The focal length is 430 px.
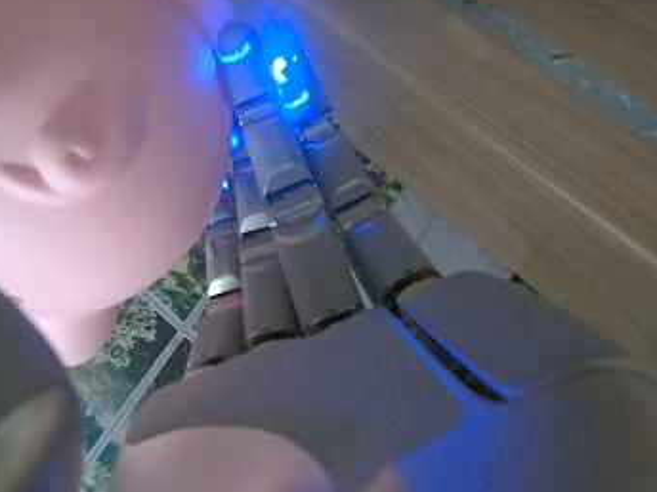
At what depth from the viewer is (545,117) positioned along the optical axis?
309 mm

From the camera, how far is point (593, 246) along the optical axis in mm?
391

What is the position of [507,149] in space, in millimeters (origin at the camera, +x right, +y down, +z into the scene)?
(132, -69, 357)

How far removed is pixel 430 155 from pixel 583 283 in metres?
0.175

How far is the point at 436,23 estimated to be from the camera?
0.983ft

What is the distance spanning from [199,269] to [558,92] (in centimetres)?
36.8

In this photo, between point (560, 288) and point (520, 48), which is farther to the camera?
point (560, 288)

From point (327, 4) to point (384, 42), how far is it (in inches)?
2.22

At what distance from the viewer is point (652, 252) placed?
35.2 centimetres

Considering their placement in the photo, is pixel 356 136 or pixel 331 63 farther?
pixel 356 136

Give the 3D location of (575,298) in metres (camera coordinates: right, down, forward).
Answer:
(0.238, 0.047, 0.477)

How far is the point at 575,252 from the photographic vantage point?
411 mm

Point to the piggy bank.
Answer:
(18, 132)

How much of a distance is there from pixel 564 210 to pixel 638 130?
0.344ft

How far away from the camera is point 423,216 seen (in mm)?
523

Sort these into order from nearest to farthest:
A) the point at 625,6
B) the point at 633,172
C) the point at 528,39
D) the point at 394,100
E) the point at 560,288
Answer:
the point at 625,6 → the point at 528,39 → the point at 633,172 → the point at 394,100 → the point at 560,288

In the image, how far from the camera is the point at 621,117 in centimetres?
27.6

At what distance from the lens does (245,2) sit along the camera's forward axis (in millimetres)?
423
